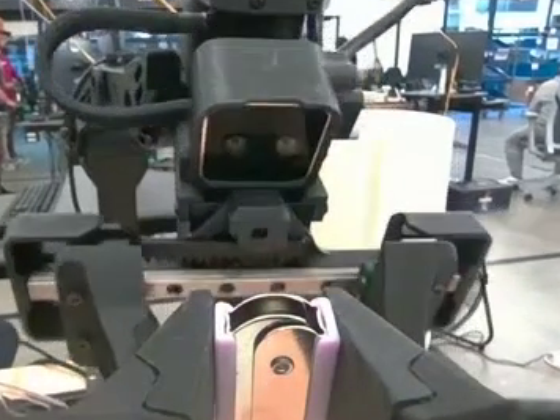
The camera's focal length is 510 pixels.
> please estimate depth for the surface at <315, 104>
0.175 m
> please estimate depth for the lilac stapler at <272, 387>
0.095 m
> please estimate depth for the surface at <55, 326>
0.191 m
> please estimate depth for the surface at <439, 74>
4.948 m
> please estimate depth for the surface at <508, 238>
4.075 m
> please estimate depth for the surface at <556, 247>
3.909 m
